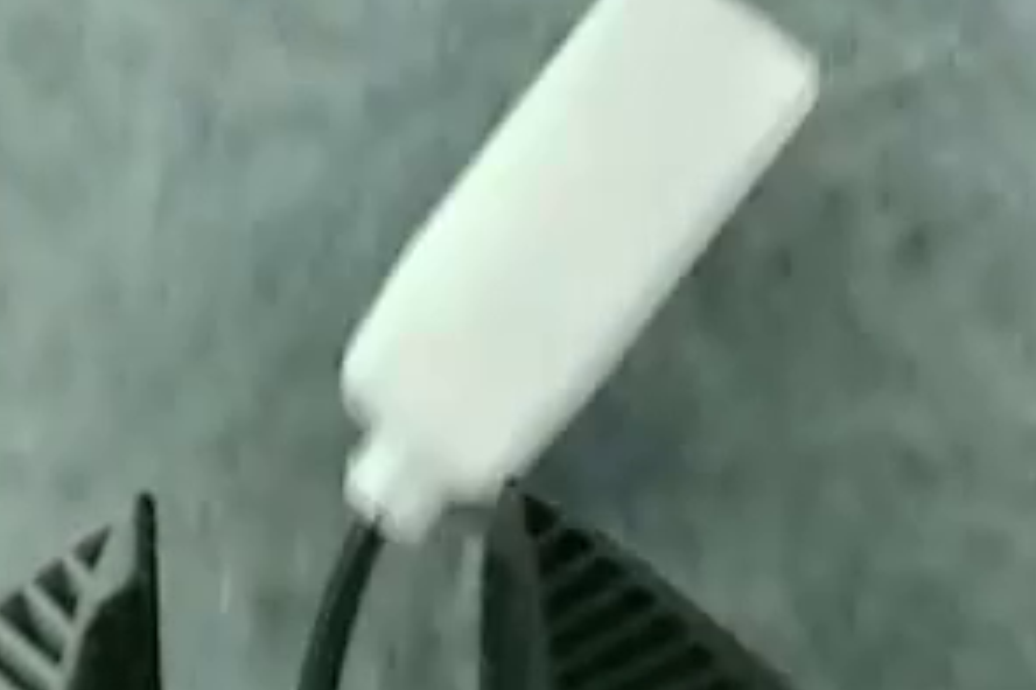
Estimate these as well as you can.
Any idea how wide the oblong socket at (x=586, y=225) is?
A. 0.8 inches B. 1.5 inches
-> A
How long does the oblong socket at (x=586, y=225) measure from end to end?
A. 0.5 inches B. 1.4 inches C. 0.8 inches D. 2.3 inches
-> D
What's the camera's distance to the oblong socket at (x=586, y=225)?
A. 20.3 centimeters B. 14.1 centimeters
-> B
